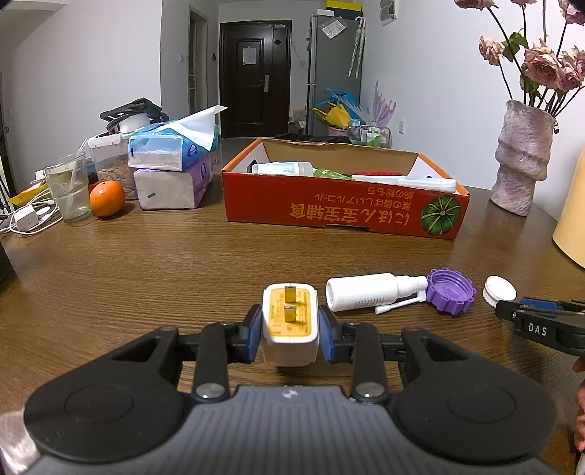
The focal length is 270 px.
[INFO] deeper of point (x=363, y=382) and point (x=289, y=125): point (x=289, y=125)
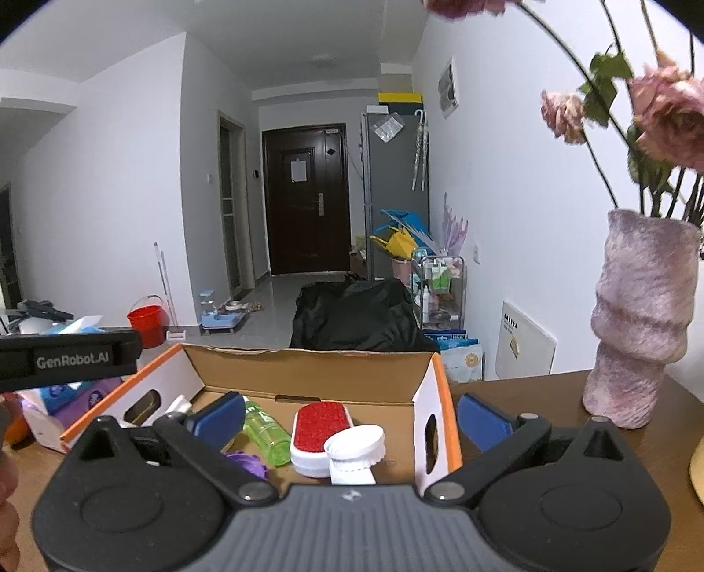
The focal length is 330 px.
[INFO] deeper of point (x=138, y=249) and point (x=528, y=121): point (x=138, y=249)
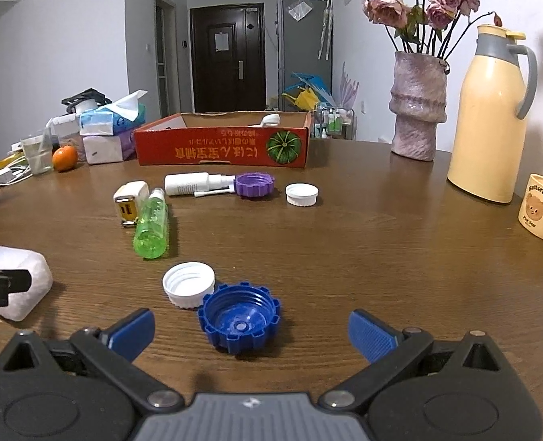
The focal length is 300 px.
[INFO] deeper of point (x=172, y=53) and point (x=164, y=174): point (x=172, y=53)
